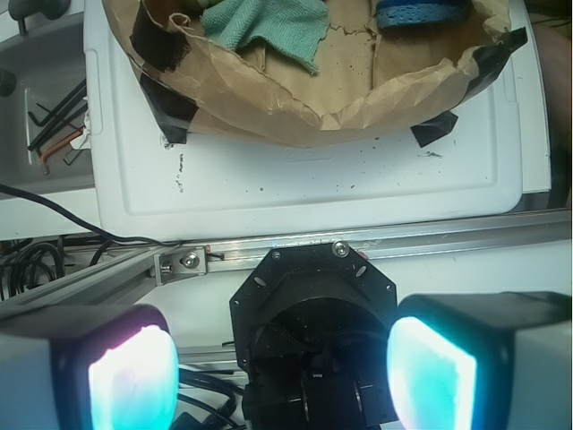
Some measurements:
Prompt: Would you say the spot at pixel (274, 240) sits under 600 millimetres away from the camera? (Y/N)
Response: Y

